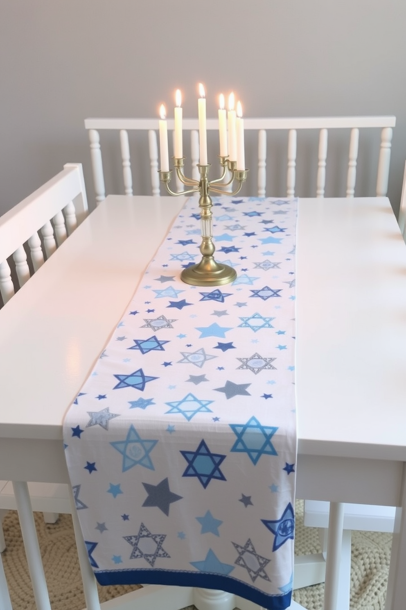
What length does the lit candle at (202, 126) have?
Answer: 0.15m
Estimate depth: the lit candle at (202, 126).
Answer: 1.79m
